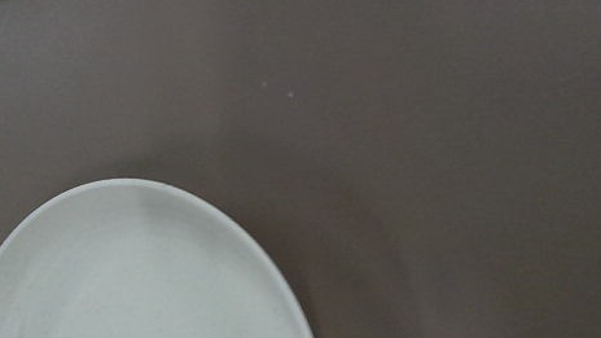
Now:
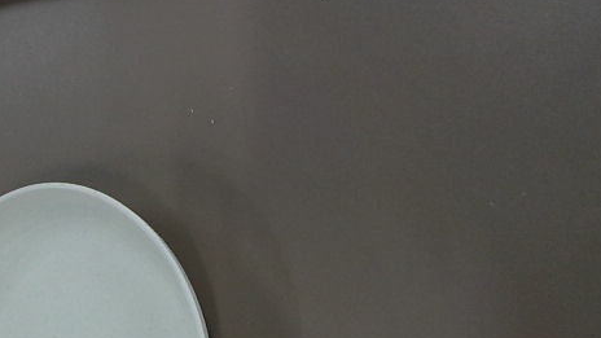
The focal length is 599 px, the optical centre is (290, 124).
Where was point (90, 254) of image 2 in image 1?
[157, 259]
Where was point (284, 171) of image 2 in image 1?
[385, 146]
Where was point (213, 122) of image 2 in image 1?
[291, 95]
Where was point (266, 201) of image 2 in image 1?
[366, 182]
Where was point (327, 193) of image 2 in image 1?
[442, 168]
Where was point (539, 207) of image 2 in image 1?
out of view
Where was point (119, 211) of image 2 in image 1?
[195, 206]
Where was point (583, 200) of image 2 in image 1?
out of view
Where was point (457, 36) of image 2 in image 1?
out of view
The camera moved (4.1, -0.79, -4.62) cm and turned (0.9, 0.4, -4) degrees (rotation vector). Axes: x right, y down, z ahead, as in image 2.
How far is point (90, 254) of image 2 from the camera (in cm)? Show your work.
In image 1: (157, 259)
Lens distortion: small
With the camera's turn undone = (157, 259) rotated by (-0.9, -0.4, 4) degrees = (143, 259)
Disparity in x = 143 − 90 = 53 px
Pixels from centre = 143 − 290 = -147 px
Depth = (focal length × move right − pixels from centre × move ahead) / disparity = (599 × 4.1 − (-147) × (-4.62)) / 53 = (2455.9 − 679.14) / 53 = 1776.76 / 53 = 33.5 cm
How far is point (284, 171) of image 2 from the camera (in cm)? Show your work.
In image 1: (385, 146)
Lens distortion: small
With the camera's turn undone = (385, 146) rotated by (-0.9, -0.4, 4) degrees = (379, 162)
Disparity in x = 379 − 284 = 95 px
Pixels from centre = 379 − 290 = 89 px
Depth = (focal length × move right − pixels from centre × move ahead) / disparity = (599 × 4.1 − 89 × (-4.62)) / 95 = (2455.9 − (-411.18)) / 95 = 2867.08 / 95 = 30.2 cm
